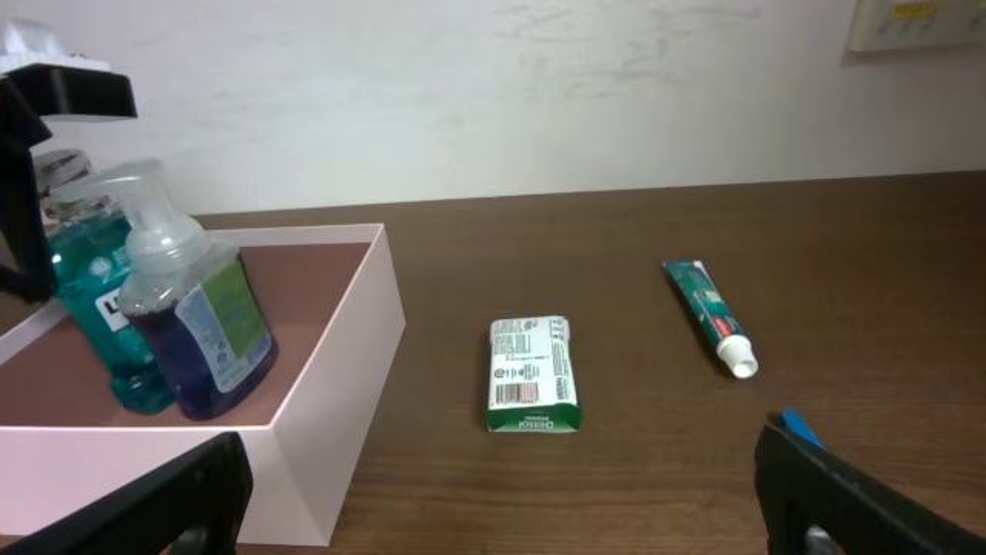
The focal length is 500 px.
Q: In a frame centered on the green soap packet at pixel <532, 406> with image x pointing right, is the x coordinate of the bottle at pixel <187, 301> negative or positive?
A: negative
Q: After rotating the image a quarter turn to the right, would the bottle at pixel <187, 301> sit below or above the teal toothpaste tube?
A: above
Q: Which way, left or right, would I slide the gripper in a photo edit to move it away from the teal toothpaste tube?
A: left
